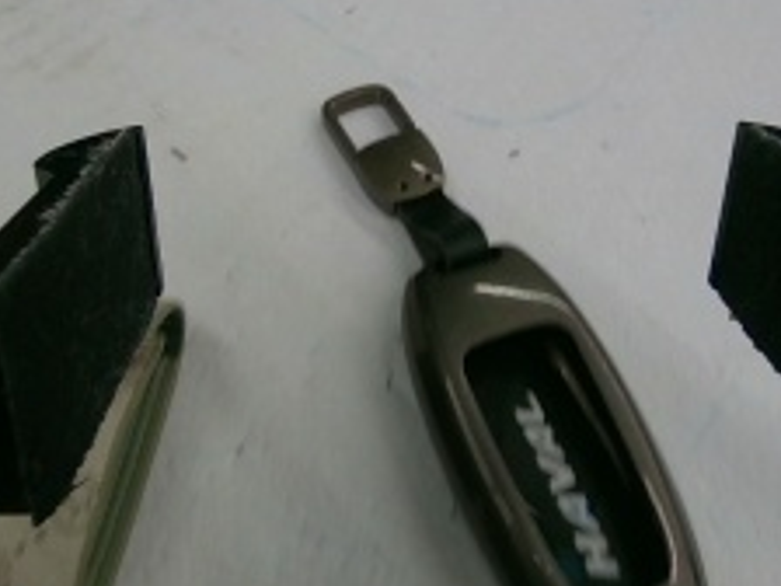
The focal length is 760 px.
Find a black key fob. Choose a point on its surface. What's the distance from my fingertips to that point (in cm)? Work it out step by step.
Where the fingertips would meet: at (435, 256), depth ≈ 11.2 cm
Black key fob: at (538, 430), depth ≈ 14.7 cm
Ahead = object depth − fingertip depth = 14.7 − 11.2 = 3.5 cm
Right of the fingertips ≈ 2.3 cm
Down from the fingertips ≈ 3.6 cm
Straight-line distance = √(ahead² + right² + down²) = √(3.5² + 2.3² + 3.6²) = 5.5 cm
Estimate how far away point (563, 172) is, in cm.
20.4
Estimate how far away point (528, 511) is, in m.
0.138
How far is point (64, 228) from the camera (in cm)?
8.2
